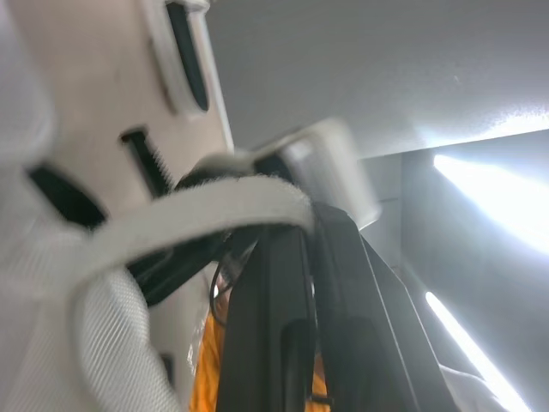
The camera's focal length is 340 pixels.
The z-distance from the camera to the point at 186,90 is 13.4 in.
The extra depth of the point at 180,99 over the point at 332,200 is 8.2 in.
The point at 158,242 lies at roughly 2.7 in from the camera.
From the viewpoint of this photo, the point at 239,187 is 3.0 in away.
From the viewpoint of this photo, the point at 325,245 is 2.7 in away.
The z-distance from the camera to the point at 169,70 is 12.6 in.
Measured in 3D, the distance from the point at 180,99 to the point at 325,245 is 12.4 in.
